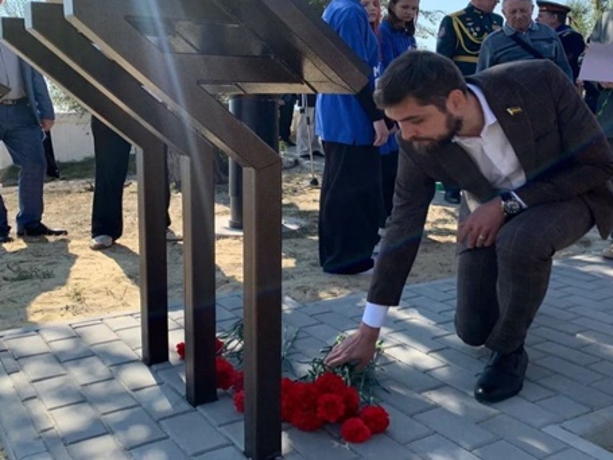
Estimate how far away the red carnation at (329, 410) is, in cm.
242.0
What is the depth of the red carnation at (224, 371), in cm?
273.6
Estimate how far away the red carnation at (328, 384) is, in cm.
249.6
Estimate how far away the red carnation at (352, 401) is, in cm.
248.0
